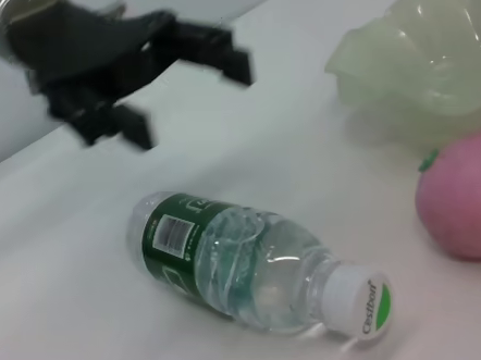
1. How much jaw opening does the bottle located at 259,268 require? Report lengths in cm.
The width across the bottle located at 259,268 works out to 6.1 cm.
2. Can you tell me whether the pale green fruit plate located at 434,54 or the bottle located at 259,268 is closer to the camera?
Out of the pale green fruit plate located at 434,54 and the bottle located at 259,268, closest to the camera is the bottle.
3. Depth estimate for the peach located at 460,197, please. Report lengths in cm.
The distance from the camera to the peach located at 460,197 is 31.9 cm.
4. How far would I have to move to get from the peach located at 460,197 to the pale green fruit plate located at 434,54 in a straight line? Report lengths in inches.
distance from the peach located at 460,197 to the pale green fruit plate located at 434,54 is roughly 9.2 in
